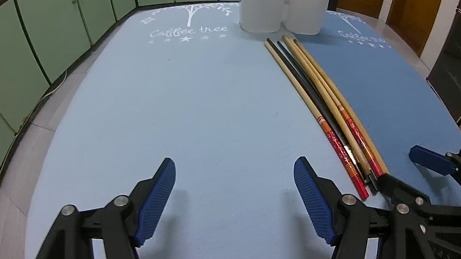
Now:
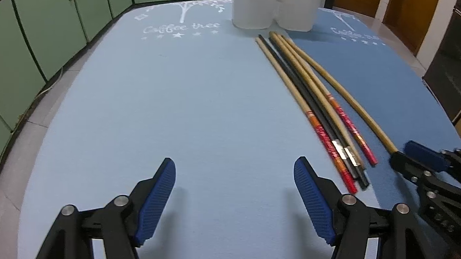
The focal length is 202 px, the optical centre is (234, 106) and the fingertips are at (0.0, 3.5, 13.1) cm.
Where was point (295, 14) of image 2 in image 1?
[303, 17]
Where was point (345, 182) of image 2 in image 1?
[357, 187]
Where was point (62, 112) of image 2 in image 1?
[69, 117]
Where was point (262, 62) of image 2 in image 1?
[270, 66]
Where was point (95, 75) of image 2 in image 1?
[102, 79]
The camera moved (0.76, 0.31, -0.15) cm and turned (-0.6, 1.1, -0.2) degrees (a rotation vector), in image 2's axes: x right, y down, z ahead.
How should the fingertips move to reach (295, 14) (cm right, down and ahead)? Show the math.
Match in image 1: (303, 17)
Lens distortion: too large to triangulate
Depth ≈ 29.4 cm
Right of the camera ≈ 10.0 cm
Down from the camera ≈ -15.0 cm
From the fingertips = (right, down, depth) − fingertips = (10.0, -15.0, 29.4) − (0.0, 3.5, 13.1) = (10.0, -18.5, 16.3) cm
Between the fingers? no
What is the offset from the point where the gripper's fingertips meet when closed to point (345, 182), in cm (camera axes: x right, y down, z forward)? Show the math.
Match in image 1: (357, 187)
Lens distortion: too large to triangulate
Depth ≈ 13.5 cm
Right of the camera ≈ 8.9 cm
Down from the camera ≈ 6.1 cm
From the fingertips = (right, down, depth) − fingertips = (8.9, 6.1, 13.5) − (0.0, 3.5, 13.1) = (8.9, 2.6, 0.4) cm
Between the fingers? no
